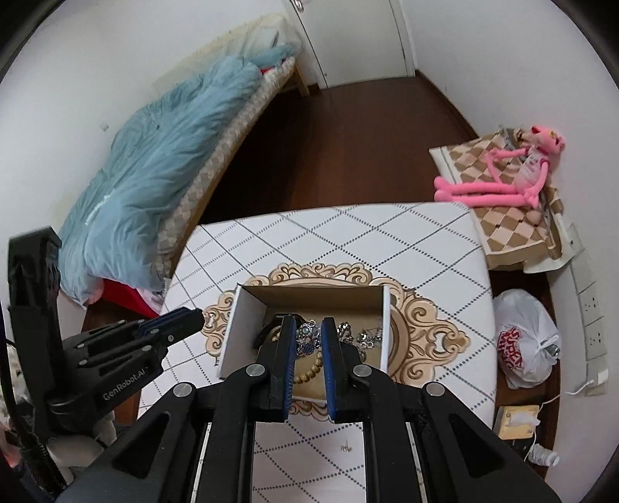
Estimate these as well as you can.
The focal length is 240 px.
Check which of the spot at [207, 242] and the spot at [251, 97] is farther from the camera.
The spot at [251, 97].

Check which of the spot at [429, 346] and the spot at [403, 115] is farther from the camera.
The spot at [403, 115].

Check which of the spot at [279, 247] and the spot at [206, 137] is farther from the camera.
The spot at [206, 137].

